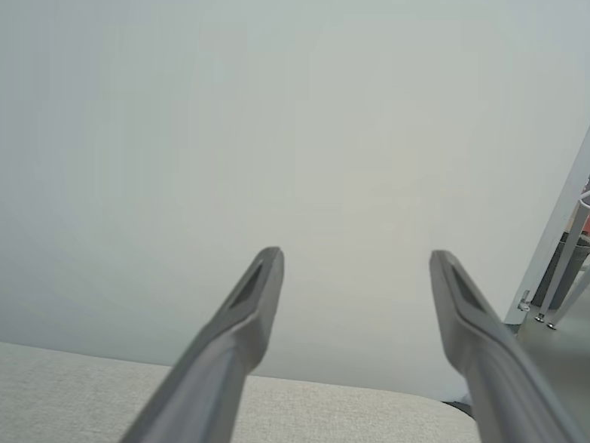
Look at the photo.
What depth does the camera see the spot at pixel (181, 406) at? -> Its depth is about 6.8 cm.
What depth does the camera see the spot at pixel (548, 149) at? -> Its depth is about 45.9 cm.
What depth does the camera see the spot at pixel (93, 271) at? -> Its depth is about 59.2 cm.
